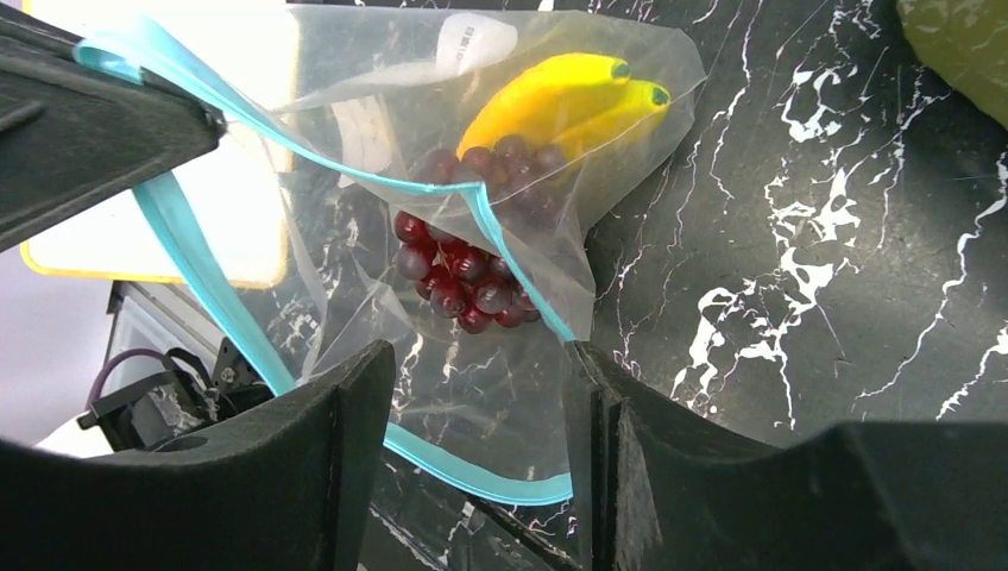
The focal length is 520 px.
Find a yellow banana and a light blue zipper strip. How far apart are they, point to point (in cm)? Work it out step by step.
Yellow banana: pixel (565, 89), depth ≈ 25.2 cm
Light blue zipper strip: pixel (127, 50), depth ≈ 11.3 cm
Offset in the image plane ≈ 12.2 cm
Depth offset = 25.2 − 11.3 = 13.9 cm
Straight-line distance = √(offset in the image plane² + depth offset²) = √(12.2² + 13.9²) = 18.5 cm
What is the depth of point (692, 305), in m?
0.320
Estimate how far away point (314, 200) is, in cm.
45.7
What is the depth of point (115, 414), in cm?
36.8
